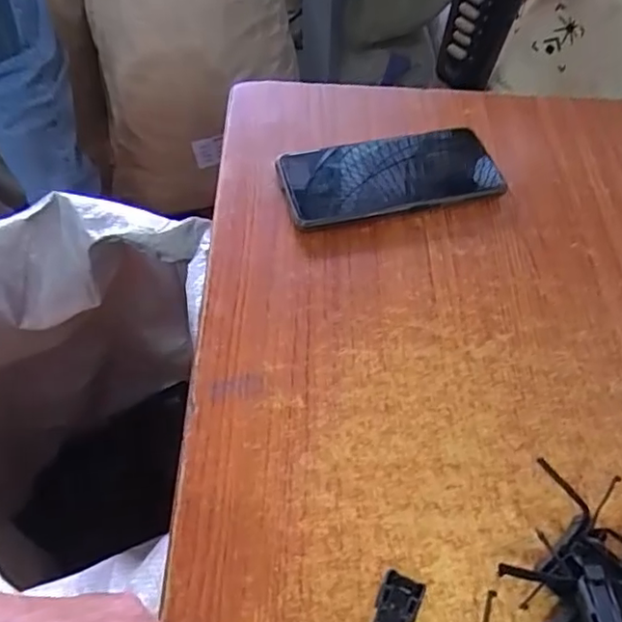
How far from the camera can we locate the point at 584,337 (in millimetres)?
381

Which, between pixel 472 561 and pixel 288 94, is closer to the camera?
pixel 472 561

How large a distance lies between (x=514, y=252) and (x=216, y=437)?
0.250 metres

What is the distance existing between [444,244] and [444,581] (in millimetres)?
231

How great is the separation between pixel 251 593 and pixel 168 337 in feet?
1.495

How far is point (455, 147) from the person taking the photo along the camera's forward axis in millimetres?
488

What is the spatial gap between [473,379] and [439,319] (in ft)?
0.159

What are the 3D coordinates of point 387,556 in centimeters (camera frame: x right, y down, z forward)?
(4.1, 13.0, 30.4)

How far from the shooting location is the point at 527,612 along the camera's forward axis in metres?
0.286

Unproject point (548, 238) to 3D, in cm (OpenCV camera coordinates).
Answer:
(17.9, -5.4, 42.9)

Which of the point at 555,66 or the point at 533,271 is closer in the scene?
the point at 533,271

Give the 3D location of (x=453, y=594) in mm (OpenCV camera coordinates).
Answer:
(74, 146, 293)

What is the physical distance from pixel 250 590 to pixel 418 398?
5.65 inches

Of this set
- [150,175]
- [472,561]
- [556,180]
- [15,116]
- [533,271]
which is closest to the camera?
[472,561]

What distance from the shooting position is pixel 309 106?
499 millimetres

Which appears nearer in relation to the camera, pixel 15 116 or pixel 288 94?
pixel 288 94

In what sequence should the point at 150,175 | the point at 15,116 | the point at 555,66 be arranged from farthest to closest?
the point at 150,175 → the point at 15,116 → the point at 555,66

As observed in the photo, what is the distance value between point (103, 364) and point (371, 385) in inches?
18.14

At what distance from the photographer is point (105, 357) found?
0.715 metres

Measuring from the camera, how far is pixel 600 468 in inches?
13.01

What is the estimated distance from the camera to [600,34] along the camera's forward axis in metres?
0.575

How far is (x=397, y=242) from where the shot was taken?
426mm

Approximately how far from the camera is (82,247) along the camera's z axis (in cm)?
52.3
